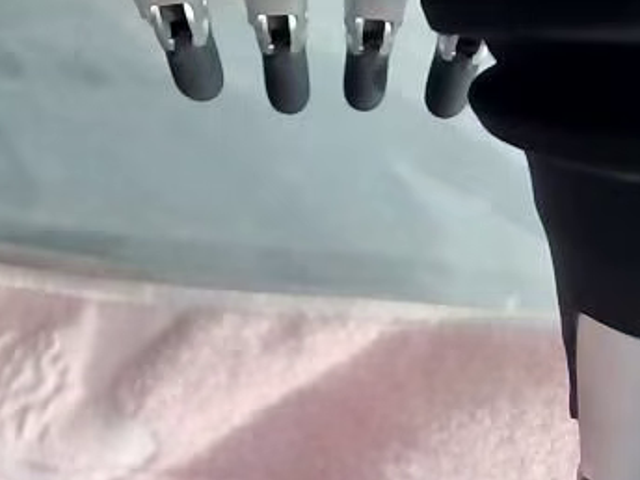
Q: distance from camera to the surface at x=110, y=322 in inches?
A: 8.2 in
Q: I wonder if the surface at x=112, y=380 is further away from the camera than the surface at x=627, y=332.
A: Yep
Q: How much distance separates the camera from the surface at x=607, y=330 in inches?
A: 3.1 in
Q: In this image, which is closer: the surface at x=58, y=426 or the surface at x=151, y=0?
A: The surface at x=151, y=0
Q: Tell me if the surface at x=512, y=382 is nearer to the camera than 4 in.
A: Nope
Q: Between the surface at x=110, y=322 and the surface at x=607, y=330, how far is it in inches?
A: 6.9 in
